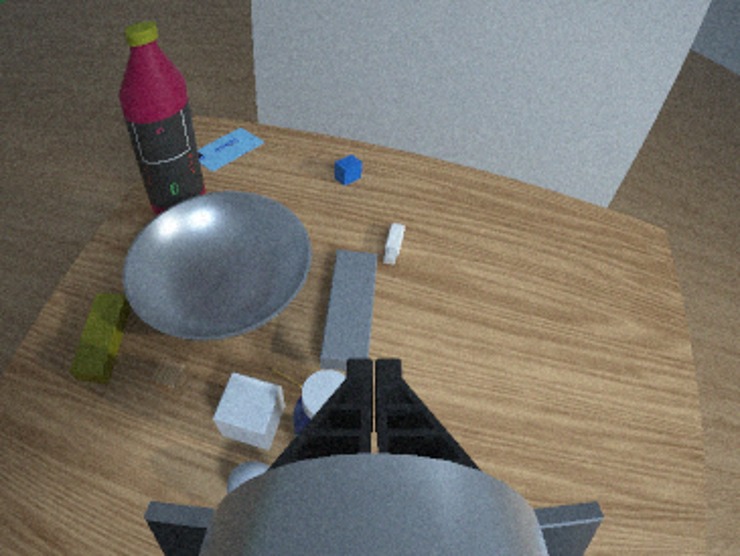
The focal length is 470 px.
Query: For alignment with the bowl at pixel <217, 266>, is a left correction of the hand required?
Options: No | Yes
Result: Yes
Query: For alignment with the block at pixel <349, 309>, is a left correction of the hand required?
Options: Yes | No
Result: Yes
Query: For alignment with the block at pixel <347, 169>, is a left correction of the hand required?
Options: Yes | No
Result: Yes
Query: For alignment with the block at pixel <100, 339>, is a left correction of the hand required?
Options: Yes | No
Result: Yes
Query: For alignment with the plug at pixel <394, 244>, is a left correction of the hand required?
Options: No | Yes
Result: No
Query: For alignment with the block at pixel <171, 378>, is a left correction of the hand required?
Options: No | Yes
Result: Yes
